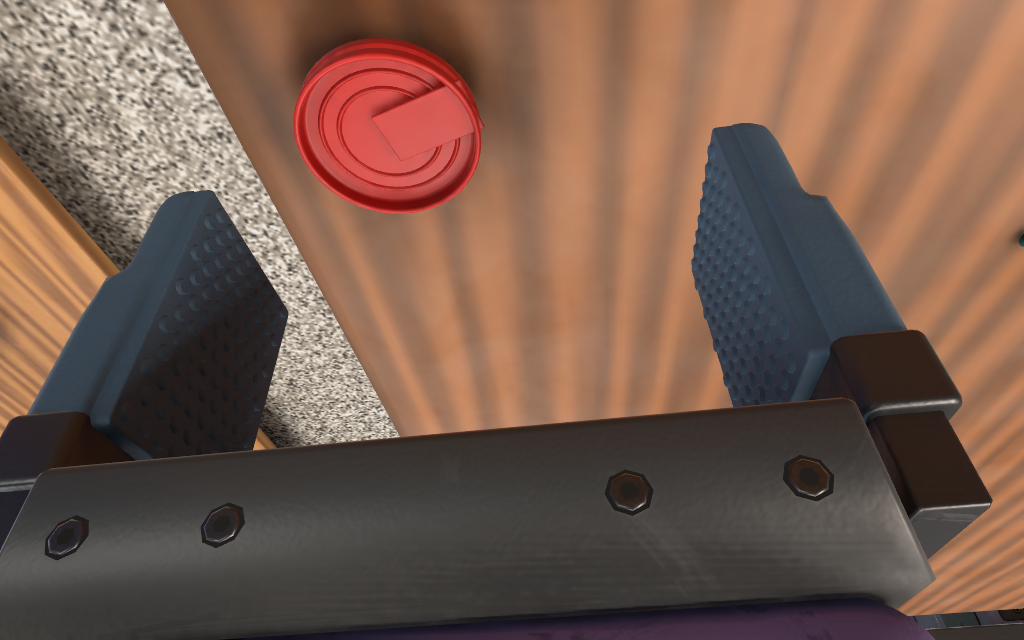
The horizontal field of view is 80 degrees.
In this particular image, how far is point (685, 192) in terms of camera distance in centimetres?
18.7

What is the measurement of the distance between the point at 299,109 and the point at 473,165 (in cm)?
4.3

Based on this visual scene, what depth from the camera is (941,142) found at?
0.577ft

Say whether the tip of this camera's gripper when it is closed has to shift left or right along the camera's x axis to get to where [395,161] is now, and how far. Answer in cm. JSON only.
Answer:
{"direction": "left", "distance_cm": 2.2}

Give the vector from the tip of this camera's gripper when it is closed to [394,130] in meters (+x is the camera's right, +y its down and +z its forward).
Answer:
(-0.020, -0.028, 0.021)

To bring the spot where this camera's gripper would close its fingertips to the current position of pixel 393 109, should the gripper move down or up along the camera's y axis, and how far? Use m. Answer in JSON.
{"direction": "up", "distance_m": 0.032}

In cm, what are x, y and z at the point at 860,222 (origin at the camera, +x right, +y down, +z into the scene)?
(11.3, -3.2, 19.9)

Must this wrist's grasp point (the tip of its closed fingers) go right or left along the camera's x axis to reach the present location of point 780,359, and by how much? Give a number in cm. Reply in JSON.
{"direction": "right", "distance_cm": 4.7}

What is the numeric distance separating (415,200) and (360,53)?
0.144ft

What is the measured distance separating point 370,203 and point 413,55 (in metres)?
0.044

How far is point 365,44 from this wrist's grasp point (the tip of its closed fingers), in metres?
0.050

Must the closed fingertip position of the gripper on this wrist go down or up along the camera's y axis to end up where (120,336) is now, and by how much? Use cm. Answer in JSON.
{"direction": "down", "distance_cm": 2.1}

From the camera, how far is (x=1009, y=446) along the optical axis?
326 millimetres

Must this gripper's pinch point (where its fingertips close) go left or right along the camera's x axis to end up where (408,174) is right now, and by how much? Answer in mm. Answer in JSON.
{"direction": "left", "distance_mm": 19}

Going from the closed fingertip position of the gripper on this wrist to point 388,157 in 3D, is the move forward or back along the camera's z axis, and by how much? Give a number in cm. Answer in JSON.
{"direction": "forward", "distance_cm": 3.0}

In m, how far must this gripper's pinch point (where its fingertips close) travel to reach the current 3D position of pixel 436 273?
0.082

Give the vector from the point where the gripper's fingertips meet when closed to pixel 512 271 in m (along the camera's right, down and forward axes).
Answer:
(0.009, 0.002, 0.081)

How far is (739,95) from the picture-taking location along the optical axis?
16.2cm

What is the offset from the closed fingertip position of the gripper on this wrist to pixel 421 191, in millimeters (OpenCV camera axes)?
(-16, -17, 38)

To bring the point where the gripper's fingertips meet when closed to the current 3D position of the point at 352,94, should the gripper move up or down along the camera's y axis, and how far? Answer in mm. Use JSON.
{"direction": "up", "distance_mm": 35}
